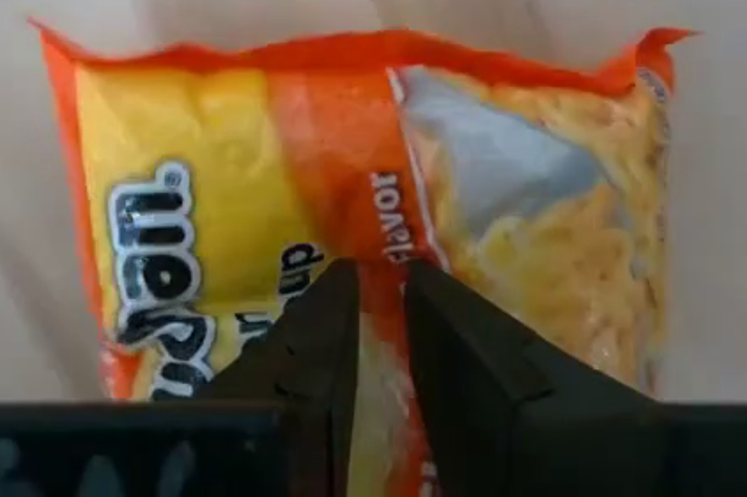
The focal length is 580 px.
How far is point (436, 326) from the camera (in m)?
0.08
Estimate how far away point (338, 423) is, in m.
0.07
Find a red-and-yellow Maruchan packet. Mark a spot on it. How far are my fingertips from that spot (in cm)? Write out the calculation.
Where the fingertips would meet: pixel (382, 284), depth ≈ 11.0 cm
Red-and-yellow Maruchan packet: pixel (388, 145), depth ≈ 9.7 cm
Ahead = object depth − fingertip depth = 9.7 − 11.0 = -1.3 cm
Right of the fingertips ≈ 0.0 cm
Down from the fingertips ≈ -2.6 cm
Straight-line distance = √(ahead² + right² + down²) = √((-1.3)² + 0.0² + (-2.6)²) = 2.9 cm
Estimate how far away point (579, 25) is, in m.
0.13
